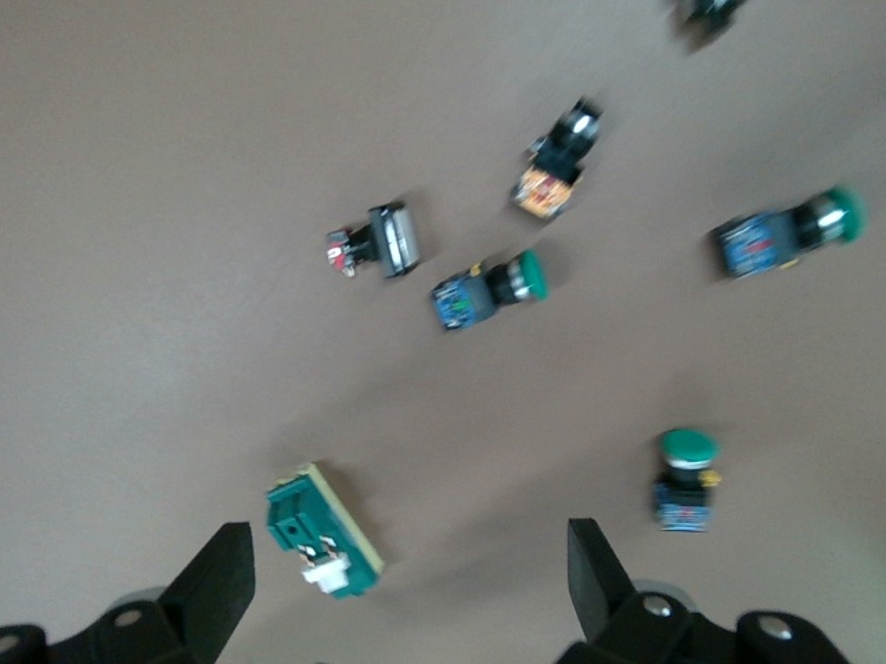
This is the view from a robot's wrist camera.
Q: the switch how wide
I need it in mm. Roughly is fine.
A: 52 mm
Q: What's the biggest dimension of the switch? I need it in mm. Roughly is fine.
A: 123 mm
